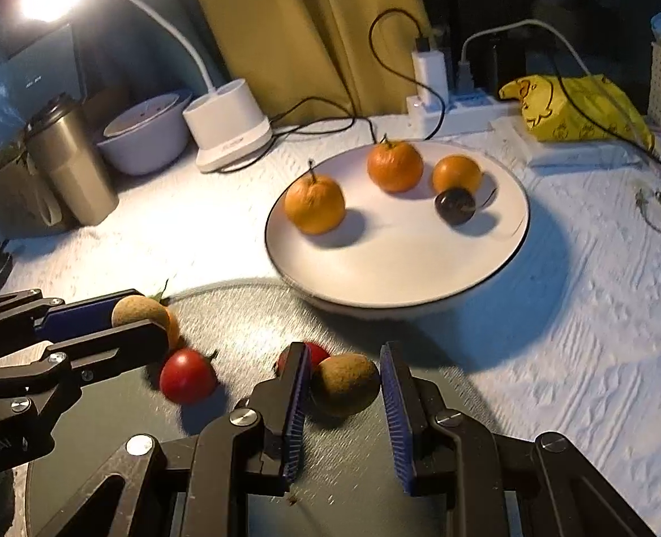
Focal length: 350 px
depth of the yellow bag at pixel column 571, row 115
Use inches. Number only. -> 8.8
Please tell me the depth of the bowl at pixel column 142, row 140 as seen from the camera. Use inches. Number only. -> 14.8
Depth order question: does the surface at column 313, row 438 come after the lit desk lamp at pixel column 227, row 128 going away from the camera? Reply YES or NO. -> NO
